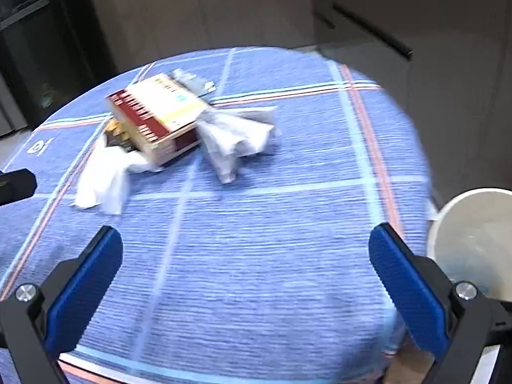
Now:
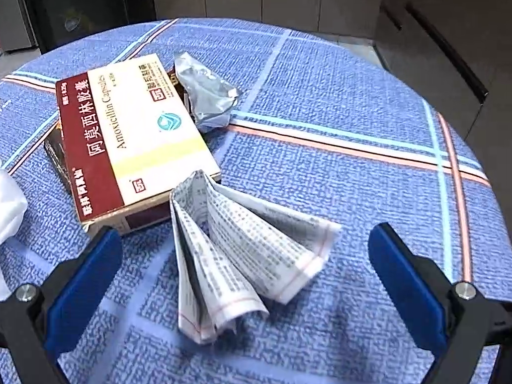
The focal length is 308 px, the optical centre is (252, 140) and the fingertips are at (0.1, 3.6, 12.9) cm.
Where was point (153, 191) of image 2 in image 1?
[184, 123]
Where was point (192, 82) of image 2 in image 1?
[186, 81]
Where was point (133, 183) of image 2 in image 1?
[172, 123]
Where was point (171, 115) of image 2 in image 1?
[182, 95]
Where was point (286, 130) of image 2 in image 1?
[245, 97]
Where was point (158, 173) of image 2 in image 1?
[184, 117]
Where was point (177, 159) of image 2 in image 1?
[192, 110]
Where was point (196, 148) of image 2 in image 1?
[200, 105]
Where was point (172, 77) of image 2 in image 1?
[176, 81]
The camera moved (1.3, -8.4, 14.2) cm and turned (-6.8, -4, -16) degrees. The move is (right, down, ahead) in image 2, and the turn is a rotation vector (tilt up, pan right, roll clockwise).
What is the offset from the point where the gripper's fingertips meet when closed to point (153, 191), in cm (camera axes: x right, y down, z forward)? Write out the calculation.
In image 1: (184, 123)
Lens distortion: small
Without the rotation = (184, 123) rotated by (6.8, 4, 16) degrees = (217, 71)
Shift in y = 71 - 191 = -120 px
Pixels from centre = 71 - 140 = -69 px
Depth = (focal length * move down - pixels from centre * move ahead) / shift = (308 * (-8.4) - (-69) * 14.2) / (-120) = (-2587.2 - (-979.8)) / (-120) = -1607.4 / (-120) = 13.4 cm
Right of the camera ~ -4.5 cm
Down from the camera ~ 2.3 cm
Offset = (right, down, depth) - fingertips = (-4.5, 2.3, 13.4) - (0.1, 3.6, 12.9) = (-4.6, -1.3, 0.5) cm
Is that point where the fingertips would close? maybe
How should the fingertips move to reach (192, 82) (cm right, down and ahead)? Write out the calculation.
In image 1: (186, 81)
Lens distortion: small
Without the rotation = (186, 81) rotated by (6.8, 4, 16) degrees = (230, 30)
Shift in y = 30 - 82 = -52 px
Pixels from centre = 30 - 140 = -110 px
Depth = (focal length * move down - pixels from centre * move ahead) / shift = (308 * (-8.4) - (-110) * 14.2) / (-52) = (-2587.2 - (-1562)) / (-52) = -1025.2 / (-52) = 19.7 cm
Right of the camera ~ -4.0 cm
Down from the camera ~ -3.8 cm
Offset = (right, down, depth) - fingertips = (-4.0, -3.8, 19.7) - (0.1, 3.6, 12.9) = (-4.1, -7.4, 6.8) cm
Is that point where the fingertips would close? no
